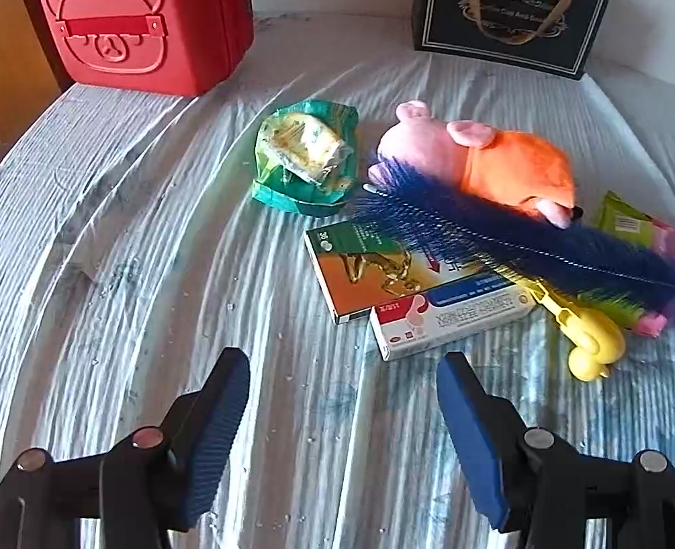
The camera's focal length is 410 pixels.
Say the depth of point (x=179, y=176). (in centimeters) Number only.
40.4

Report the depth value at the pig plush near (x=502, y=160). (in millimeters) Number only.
299

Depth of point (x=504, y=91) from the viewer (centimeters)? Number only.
48.8

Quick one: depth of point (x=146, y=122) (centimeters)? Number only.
45.4

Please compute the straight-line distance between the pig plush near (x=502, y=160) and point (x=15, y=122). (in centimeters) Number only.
98.3

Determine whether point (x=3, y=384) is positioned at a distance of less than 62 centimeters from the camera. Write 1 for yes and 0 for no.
1

